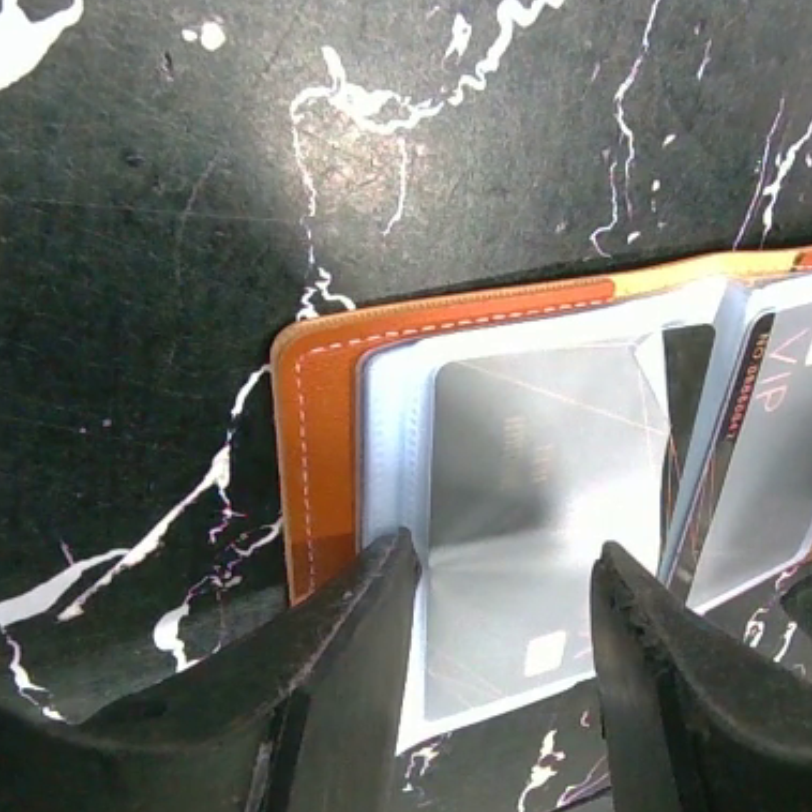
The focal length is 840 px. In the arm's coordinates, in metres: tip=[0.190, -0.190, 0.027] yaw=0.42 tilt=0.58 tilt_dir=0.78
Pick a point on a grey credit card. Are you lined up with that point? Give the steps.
Grey credit card: pixel (553, 435)
Where the gripper would land: (477, 530)
Offset right in the picture ~ 0.016 m
Offset up in the picture ~ 0.016 m
Picture right, in the arm's axes = (cos(yaw), sin(yaw)) = (cos(0.42), sin(0.42)) = (0.913, 0.408)
Picture up, in the arm's axes = (-sin(yaw), cos(yaw)) = (-0.408, 0.913)
Move = offset right * picture right + offset up * picture up = 0.016 * (0.913, 0.408) + 0.016 * (-0.408, 0.913) = (0.008, 0.021) m
Target = tip + move = (0.190, -0.190) + (0.008, 0.021) = (0.198, -0.169) m
Length of the move = sqrt(0.008**2 + 0.021**2) = 0.022 m
Lined up (within 0.02 m)? 0.022 >= 0.02, so no
